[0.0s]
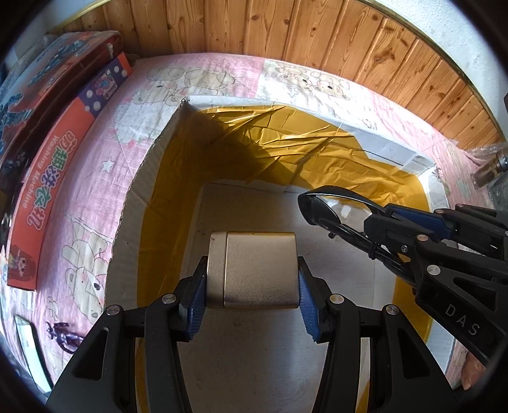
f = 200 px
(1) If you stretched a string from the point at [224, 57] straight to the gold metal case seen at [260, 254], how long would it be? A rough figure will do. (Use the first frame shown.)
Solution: Close to 0.41 metres.
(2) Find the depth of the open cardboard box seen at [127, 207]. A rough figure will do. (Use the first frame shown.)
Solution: Close to 0.08 metres.
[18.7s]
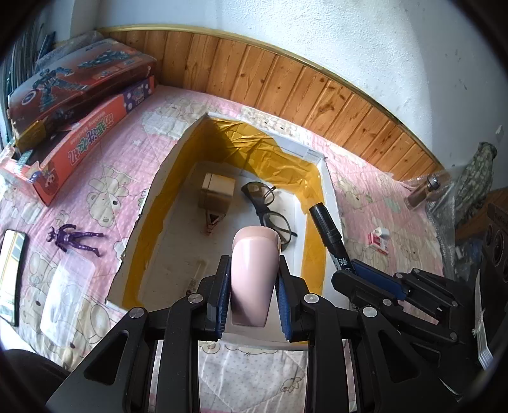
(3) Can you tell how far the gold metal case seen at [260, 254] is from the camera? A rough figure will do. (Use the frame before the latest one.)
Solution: That's 0.10 metres.
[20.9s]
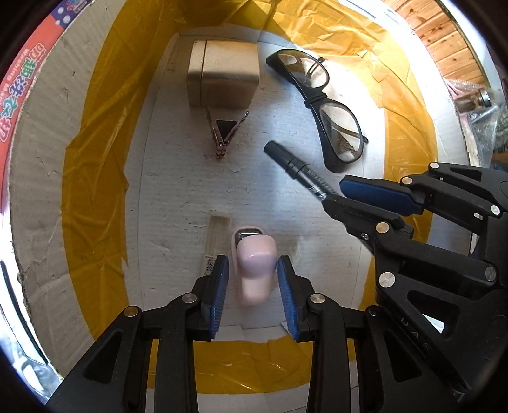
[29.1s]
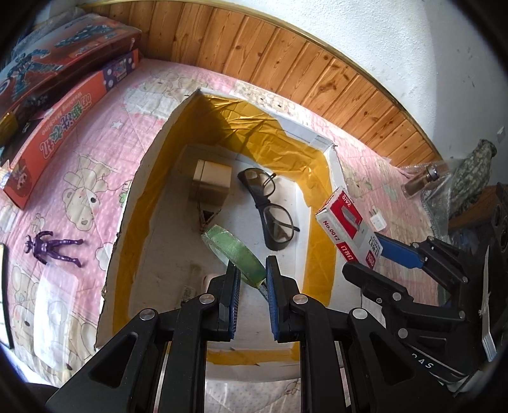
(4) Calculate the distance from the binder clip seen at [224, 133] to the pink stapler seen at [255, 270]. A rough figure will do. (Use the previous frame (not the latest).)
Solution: I'd say 0.09 metres.
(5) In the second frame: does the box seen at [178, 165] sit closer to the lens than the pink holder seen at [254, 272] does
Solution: No
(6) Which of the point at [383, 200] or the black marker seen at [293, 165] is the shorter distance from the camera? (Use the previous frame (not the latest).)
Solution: The point at [383, 200], I think.
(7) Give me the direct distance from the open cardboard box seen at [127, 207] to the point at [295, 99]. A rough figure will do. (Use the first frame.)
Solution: My estimate is 0.30 metres.
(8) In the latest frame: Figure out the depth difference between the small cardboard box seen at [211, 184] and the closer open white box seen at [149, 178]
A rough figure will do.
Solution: 0.07 metres more distance.
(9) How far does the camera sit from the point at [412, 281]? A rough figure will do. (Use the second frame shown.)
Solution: I'd say 0.11 metres.
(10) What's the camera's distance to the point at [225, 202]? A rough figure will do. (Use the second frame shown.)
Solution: Its depth is about 0.30 metres.
